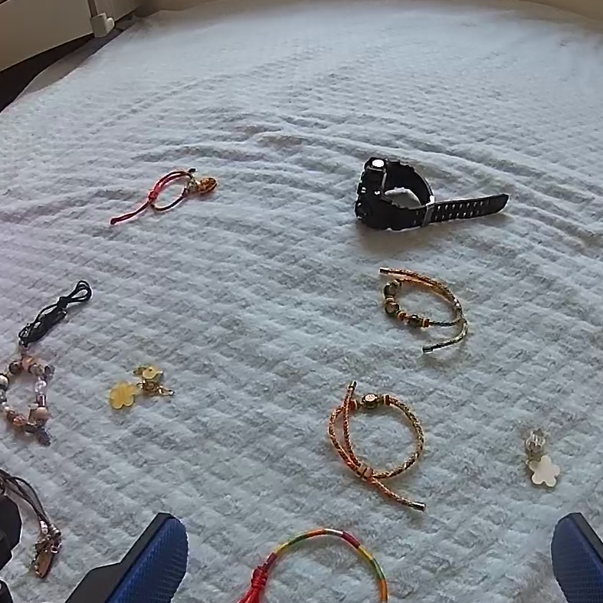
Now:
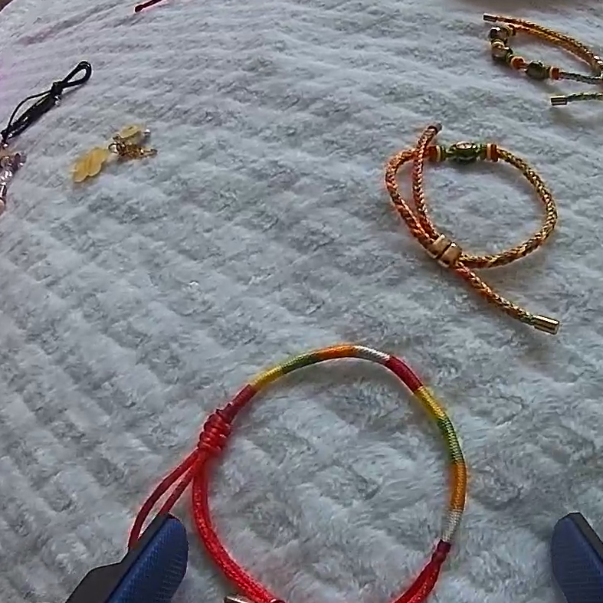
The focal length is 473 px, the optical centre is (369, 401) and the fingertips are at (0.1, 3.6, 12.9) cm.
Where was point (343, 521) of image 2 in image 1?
out of view
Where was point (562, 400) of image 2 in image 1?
[430, 542]
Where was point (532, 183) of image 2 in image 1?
[409, 419]
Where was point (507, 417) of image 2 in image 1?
[403, 555]
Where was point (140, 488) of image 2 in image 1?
out of view
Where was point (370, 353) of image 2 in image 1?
[332, 531]
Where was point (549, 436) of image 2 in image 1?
[425, 561]
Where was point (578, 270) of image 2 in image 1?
[436, 471]
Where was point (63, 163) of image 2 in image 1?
[96, 387]
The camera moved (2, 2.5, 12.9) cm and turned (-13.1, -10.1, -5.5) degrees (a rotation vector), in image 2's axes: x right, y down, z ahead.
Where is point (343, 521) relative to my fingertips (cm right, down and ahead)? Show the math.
In image 1: out of view, so can't triangulate
Depth ≈ 11.4 cm
Right of the camera = (x - centre x) · depth / focal length = (343 - 369) · 11.4 / 473 = -0.6 cm
Down from the camera = (y - centre y) · depth / focal length = (521 - 401) · 11.4 / 473 = 2.9 cm
From the fingertips = (right, down, depth) - fingertips = (-0.6, 2.9, 11.4) - (0.1, 3.6, 12.9) = (-0.7, -0.7, -1.5) cm
Between the fingers? maybe
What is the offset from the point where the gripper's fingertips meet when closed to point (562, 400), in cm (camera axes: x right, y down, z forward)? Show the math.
In image 1: (430, 542)
Lens distortion: too large to triangulate
Depth ≈ 11.7 cm
Right of the camera ≈ 5.1 cm
Down from the camera ≈ 0.0 cm
From the fingertips = (right, down, depth) - fingertips = (5.1, 0.0, 11.7) - (0.1, 3.6, 12.9) = (5.0, -3.6, -1.2) cm
Between the fingers? no
